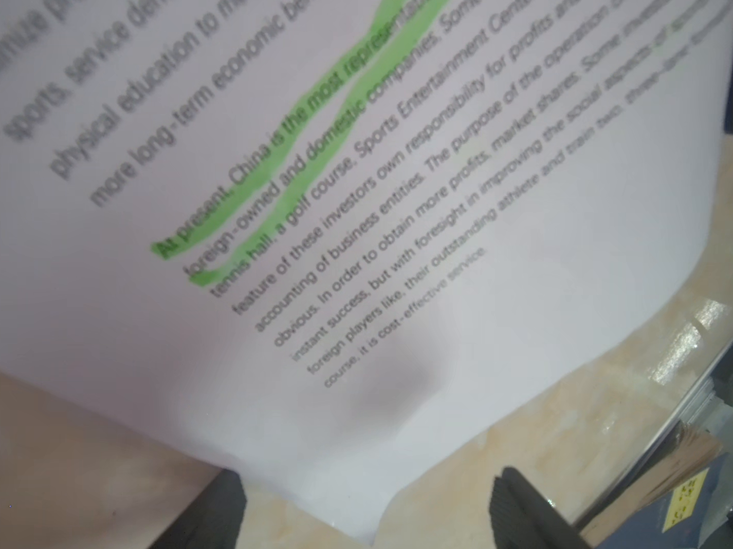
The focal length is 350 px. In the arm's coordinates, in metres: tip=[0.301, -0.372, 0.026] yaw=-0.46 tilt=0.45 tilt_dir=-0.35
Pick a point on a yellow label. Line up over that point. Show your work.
Yellow label: at (685, 492)
Where the gripper would land: (340, 442)
Offset right in the picture ~ 0.278 m
Offset up in the picture ~ -0.157 m
Picture right, in the arm's axes = (cos(yaw), sin(yaw)) = (cos(-0.46), sin(-0.46)) = (0.896, -0.444)
Picture up, in the arm's axes = (-sin(yaw), cos(yaw)) = (0.444, 0.896)
Move = offset right * picture right + offset up * picture up = 0.278 * (0.896, -0.444) + (-0.157) * (0.444, 0.896) = (0.179, -0.264) m
Target = tip + move = (0.301, -0.372) + (0.179, -0.264) = (0.480, -0.636) m
Length of the move = sqrt(0.179**2 + (-0.264)**2) = 0.319 m
Lined up already (within 0.02 m)? 0.319 >= 0.02, so no
